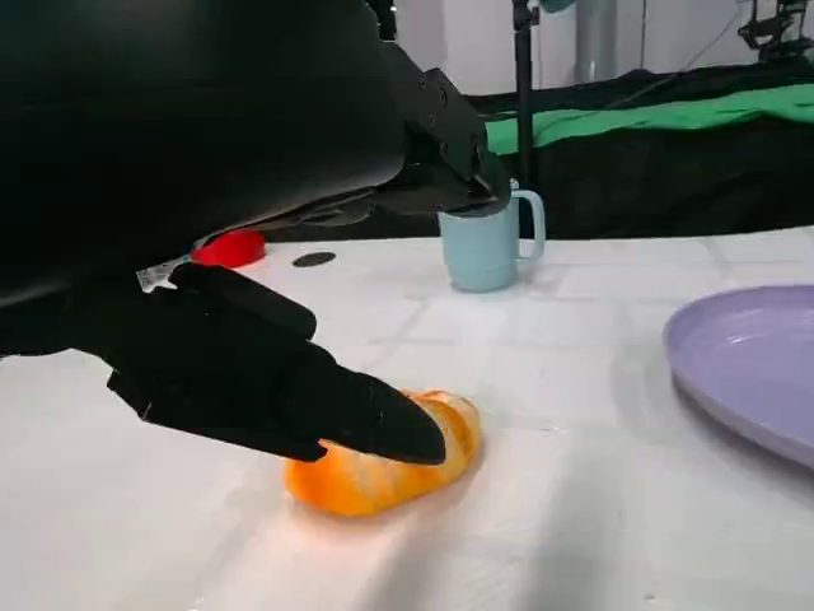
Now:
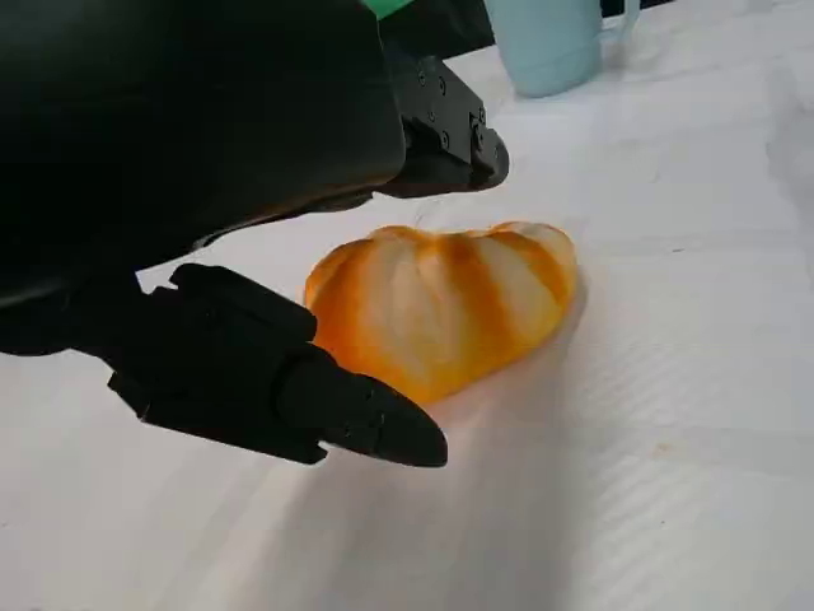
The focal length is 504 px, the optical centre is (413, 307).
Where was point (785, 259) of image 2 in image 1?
[608, 446]
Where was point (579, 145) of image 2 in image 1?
[493, 338]
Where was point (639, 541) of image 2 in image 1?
out of view
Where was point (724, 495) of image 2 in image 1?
[550, 591]
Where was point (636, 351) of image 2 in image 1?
[511, 496]
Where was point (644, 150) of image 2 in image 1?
[536, 353]
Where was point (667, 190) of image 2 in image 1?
[546, 385]
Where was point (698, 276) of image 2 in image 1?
[556, 450]
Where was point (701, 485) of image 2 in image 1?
[538, 584]
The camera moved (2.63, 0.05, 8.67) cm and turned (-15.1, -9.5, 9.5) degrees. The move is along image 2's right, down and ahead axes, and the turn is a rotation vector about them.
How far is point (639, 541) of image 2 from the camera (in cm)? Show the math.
Match in image 1: out of view, so can't triangulate
Depth ≈ 12.1 cm
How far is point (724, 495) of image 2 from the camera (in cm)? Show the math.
Match in image 1: (550, 591)
Lens distortion: small
Without the rotation = (550, 591) rotated by (15.1, 9.5, -9.5) degrees = (660, 417)
Shift in y = 417 - 495 = -78 px
Pixels from centre = 417 - 307 = 110 px
Depth = (focal length × move down - pixels from centre × move ahead) / shift = (504 × 0.05 - 110 × 8.67) / (-78) = (25.2 - 953.7) / (-78) = -928.5 / (-78) = 11.9 cm
